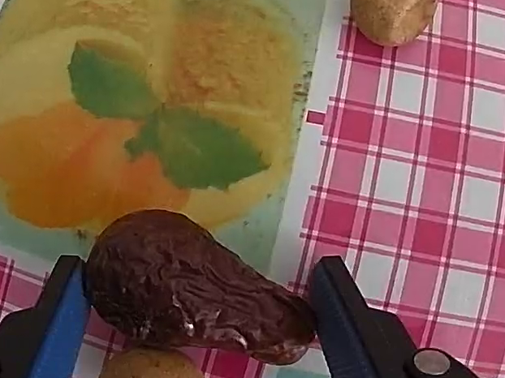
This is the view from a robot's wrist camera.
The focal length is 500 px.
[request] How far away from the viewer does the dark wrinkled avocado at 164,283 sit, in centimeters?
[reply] The distance between the lens and the dark wrinkled avocado at 164,283 is 10.2 cm.
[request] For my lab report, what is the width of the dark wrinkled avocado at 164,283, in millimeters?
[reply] The real-world width of the dark wrinkled avocado at 164,283 is close to 26 mm.
